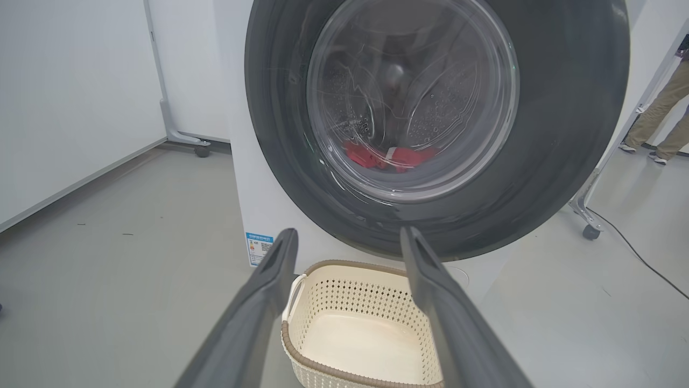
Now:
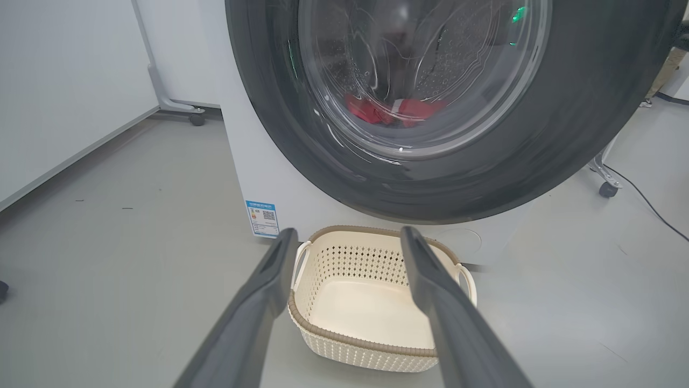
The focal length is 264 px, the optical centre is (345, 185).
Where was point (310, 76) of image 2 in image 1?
[315, 125]
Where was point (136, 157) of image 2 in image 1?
[141, 184]
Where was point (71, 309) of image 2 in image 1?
[64, 334]
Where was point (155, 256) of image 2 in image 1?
[151, 283]
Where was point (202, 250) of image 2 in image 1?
[198, 280]
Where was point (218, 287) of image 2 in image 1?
[211, 318]
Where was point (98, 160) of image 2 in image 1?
[102, 186]
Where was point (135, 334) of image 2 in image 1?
[126, 363]
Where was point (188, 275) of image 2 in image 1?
[182, 304]
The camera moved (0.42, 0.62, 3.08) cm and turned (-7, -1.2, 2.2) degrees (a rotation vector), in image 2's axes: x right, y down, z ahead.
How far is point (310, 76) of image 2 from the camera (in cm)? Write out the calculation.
In image 1: (315, 125)
Lens distortion: small
With the camera's turn undone = (315, 125) rotated by (7, 1.2, -2.2) degrees = (317, 91)
Shift in y = 91 − 76 = 15 px
Pixels from centre = 91 − 185 = -94 px
Depth = (focal length × move down − pixels from centre × move ahead) ÷ shift = (264 × 0.62 − (-94) × 3.08) ÷ 15 = (163.68 − (-289.52)) ÷ 15 = 453.2 ÷ 15 = 30.2 cm
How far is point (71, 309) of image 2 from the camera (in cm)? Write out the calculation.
In image 1: (64, 334)
Lens distortion: too large to triangulate
Estimated depth ≈ 37.1 cm
